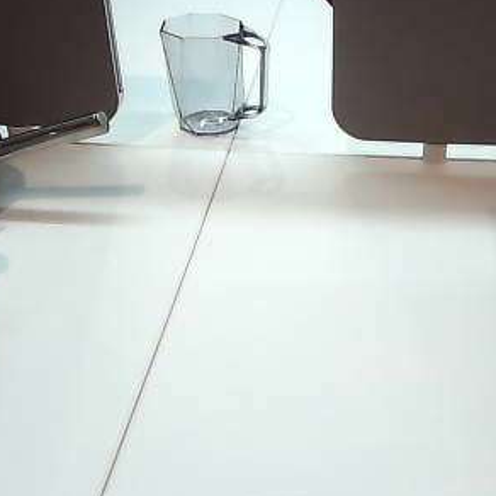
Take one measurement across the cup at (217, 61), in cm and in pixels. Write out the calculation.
Real size ≈ 11.8 cm
Edge pixels: (208, 13), (230, 130)
Size in pixels = √((230 − 208)² + (130 − 13)²) = 119 px
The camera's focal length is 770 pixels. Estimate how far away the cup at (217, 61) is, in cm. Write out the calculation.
Distance from the camera = focal length × real size ÷ size in pixels = 770 × 11.8 ÷ 119 = 76.4 cm
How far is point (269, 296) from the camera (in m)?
0.56
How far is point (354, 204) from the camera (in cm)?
68.0
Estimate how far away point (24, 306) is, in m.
0.54
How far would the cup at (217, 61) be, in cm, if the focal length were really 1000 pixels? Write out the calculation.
Distance from the camera = focal length × real size ÷ size in pixels = 1000 × 11.8 ÷ 119 = 99.2 cm
